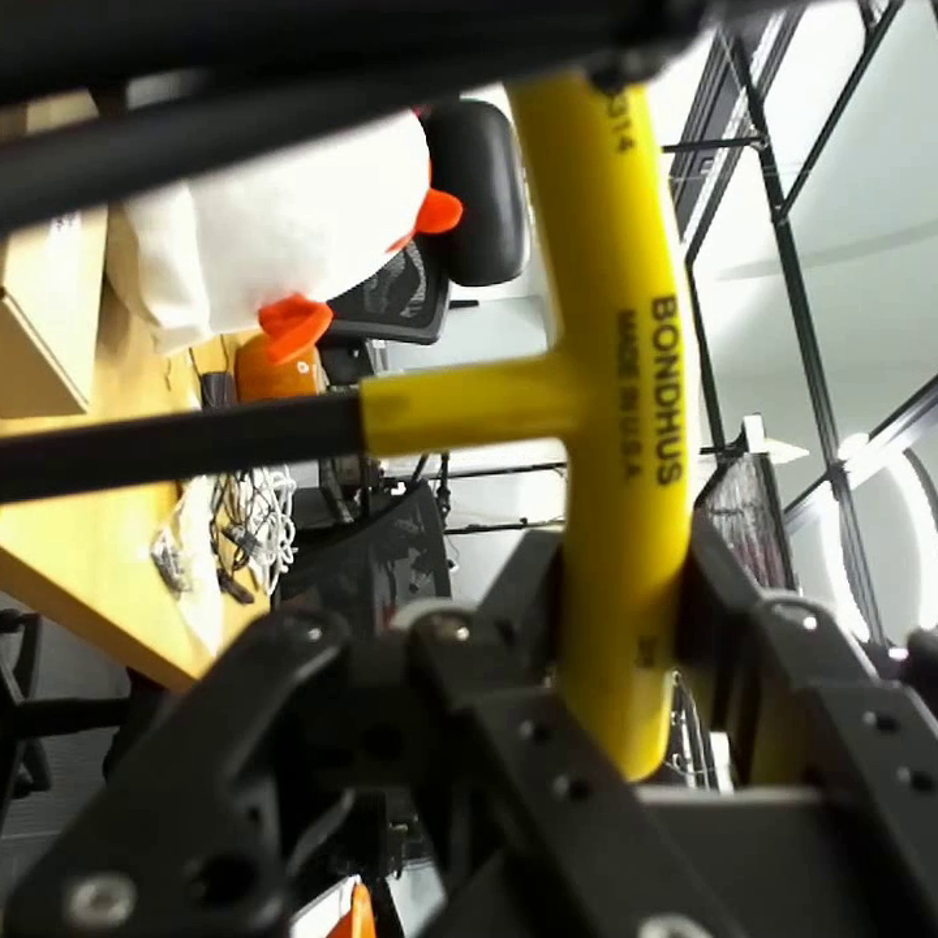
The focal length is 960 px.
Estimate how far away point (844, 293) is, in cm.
491.6
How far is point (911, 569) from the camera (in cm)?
467.9
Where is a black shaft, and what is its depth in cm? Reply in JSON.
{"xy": [255, 438], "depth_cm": 12.6}
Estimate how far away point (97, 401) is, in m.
0.58
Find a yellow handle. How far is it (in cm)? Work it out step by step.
Location: (597, 395)
Endpoints: (365, 426), (684, 426)
Size in pixels = 684 − 365 = 319 px
Physical size ≈ 4.1 cm
Depth = focal length × physical size / size in pixels = 960 × 4.1 / 319 = 12.3 cm
